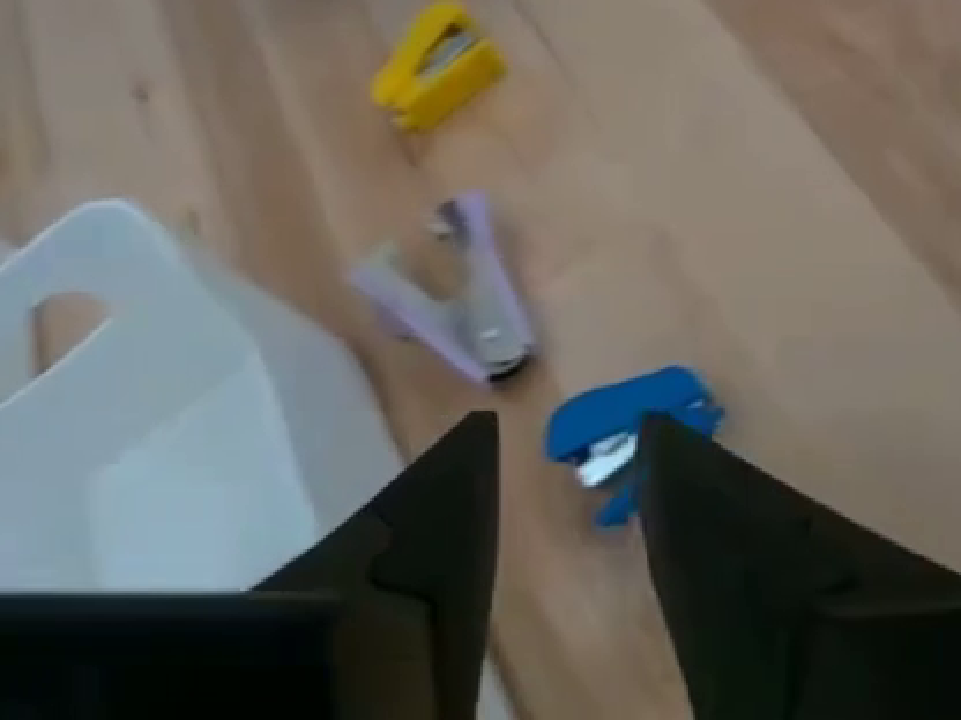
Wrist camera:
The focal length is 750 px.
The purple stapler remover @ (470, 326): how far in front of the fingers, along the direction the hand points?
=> 89 mm.
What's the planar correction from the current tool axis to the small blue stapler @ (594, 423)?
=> Right: 10 mm and down: 27 mm.
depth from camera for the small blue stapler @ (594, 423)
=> 171 mm.
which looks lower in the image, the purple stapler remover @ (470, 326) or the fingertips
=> The fingertips.
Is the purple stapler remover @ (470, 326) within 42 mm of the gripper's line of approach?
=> Yes.
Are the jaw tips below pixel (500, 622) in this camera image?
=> No.
